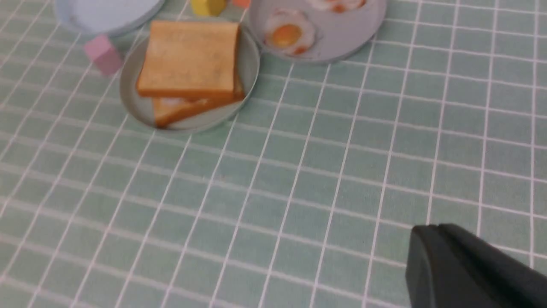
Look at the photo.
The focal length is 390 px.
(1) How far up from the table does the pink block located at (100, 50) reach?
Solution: 0.036 m
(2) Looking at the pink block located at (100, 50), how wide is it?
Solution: 0.035 m
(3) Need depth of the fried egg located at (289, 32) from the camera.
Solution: 0.526 m
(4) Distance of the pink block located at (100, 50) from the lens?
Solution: 0.526 m
